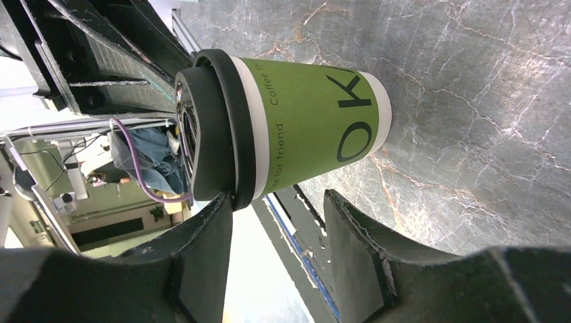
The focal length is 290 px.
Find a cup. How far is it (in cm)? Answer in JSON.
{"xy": [282, 120], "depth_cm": 13.8}
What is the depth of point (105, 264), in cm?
4.2
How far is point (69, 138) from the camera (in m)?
0.754
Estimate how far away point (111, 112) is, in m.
0.197
